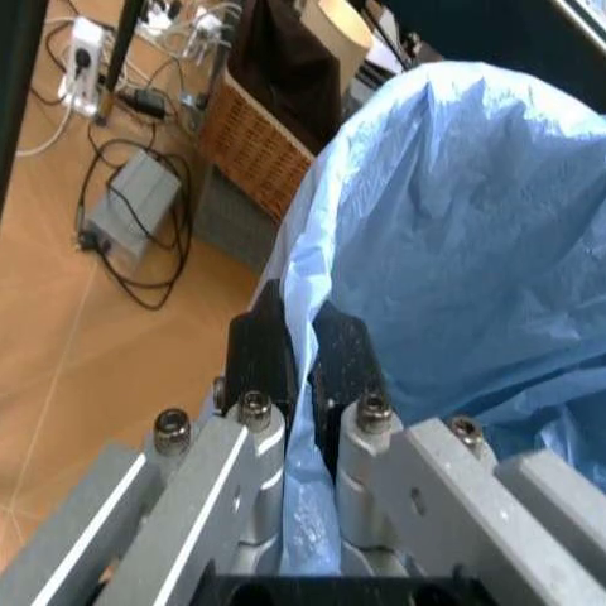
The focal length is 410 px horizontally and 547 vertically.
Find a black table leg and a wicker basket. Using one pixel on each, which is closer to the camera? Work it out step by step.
Black table leg: at (0, 28), depth ≈ 28.8 cm
Wicker basket: at (244, 139), depth ≈ 102.1 cm
Compare the depths: 28.8 < 102.1
Closer: black table leg
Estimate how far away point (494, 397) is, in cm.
21.7
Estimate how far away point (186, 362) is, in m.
0.946
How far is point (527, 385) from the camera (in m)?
0.213
